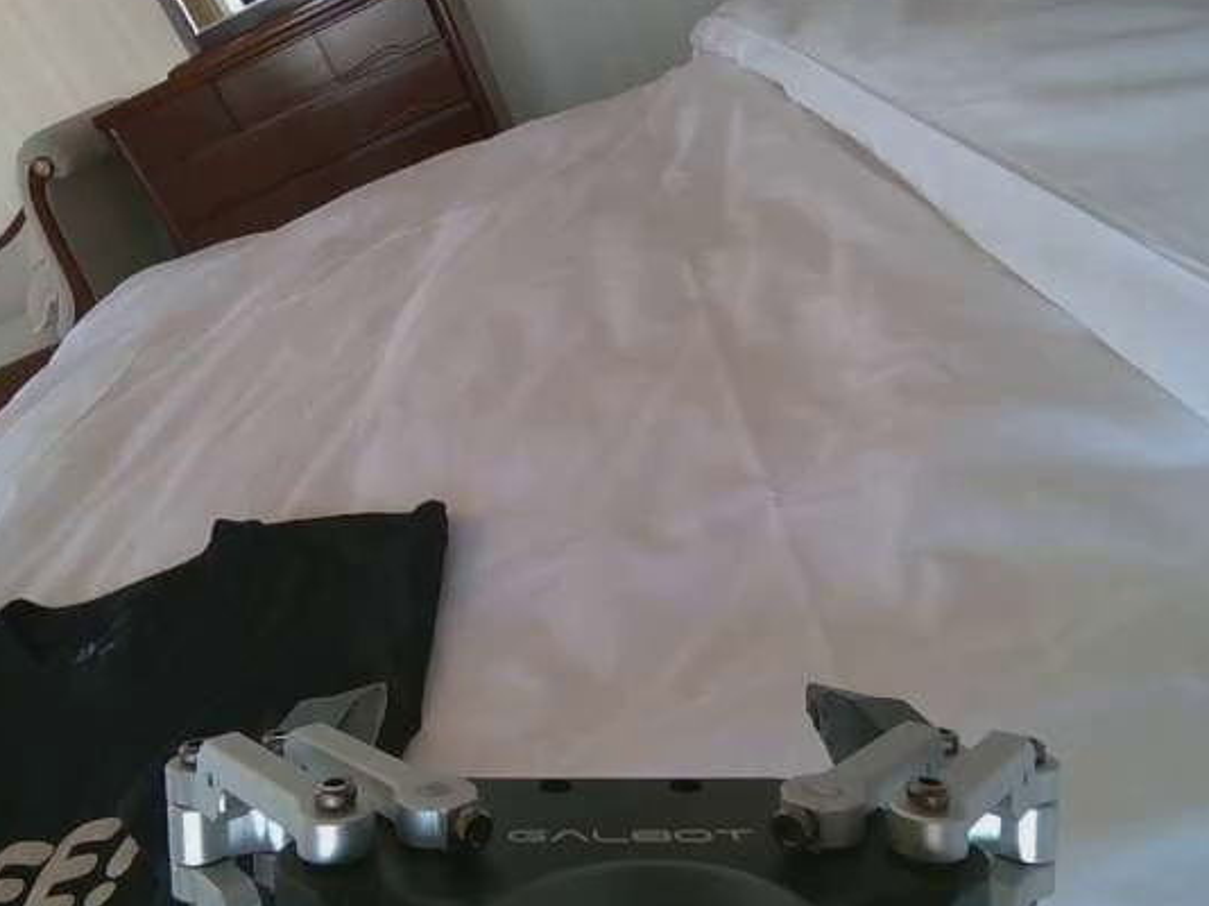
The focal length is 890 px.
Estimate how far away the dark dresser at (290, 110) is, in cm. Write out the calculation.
True span ≈ 112.5 cm
Opposite edges: (139, 175), (460, 39)
Span in the image = sqrt((460 - 139)^2 + (175 - 39)^2) = 349 px
Depth = focal length * true span / span in the image = 890 * 112.5 / 349 = 286.9 cm
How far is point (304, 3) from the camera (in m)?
2.625
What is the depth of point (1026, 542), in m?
0.338
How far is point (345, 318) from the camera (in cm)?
86.3
